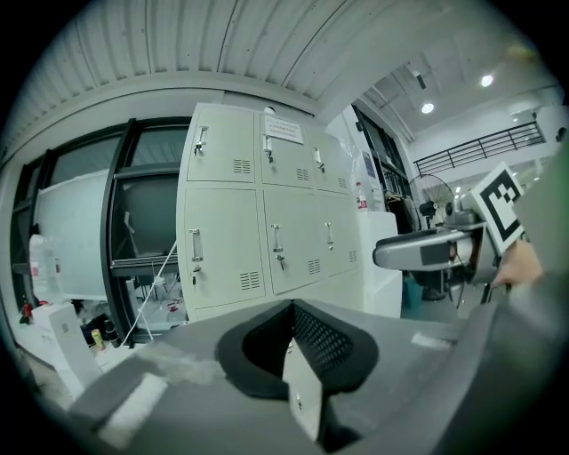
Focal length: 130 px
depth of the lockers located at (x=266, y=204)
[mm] 521
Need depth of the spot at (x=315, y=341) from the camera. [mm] 73
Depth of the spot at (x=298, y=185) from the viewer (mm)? 603
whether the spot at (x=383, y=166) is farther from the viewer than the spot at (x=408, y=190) No
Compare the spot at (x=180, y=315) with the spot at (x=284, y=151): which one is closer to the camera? spot at (x=284, y=151)
